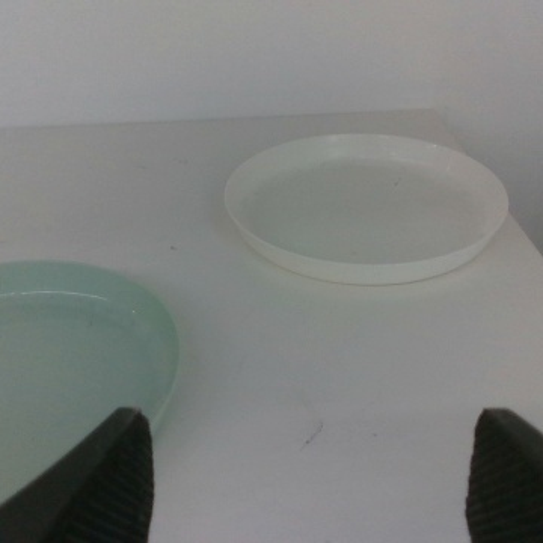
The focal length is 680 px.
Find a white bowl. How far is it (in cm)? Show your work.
Position in the image: (362, 208)
Edge pixels: (228, 209), (507, 209)
Size in the image = 507 − 228 = 279 px
Actual size ≈ 18.6 cm
Depth = focal length × actual size / size in the image = 680 × 18.6 / 279 = 45.3 cm
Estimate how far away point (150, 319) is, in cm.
37.2
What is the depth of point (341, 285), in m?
0.402
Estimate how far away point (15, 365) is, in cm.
34.4
